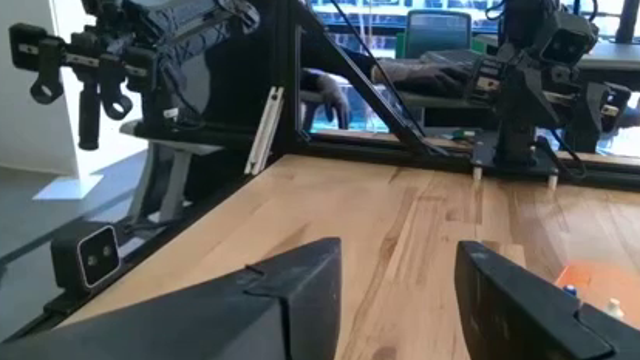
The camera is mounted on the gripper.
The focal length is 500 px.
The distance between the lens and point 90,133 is 0.774 m.
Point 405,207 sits 0.610 m from the camera.
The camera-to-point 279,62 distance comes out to 0.769 m.
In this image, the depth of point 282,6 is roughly 0.739 m.
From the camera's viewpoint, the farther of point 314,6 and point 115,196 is point 115,196.
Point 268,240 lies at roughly 0.526 m from the camera.
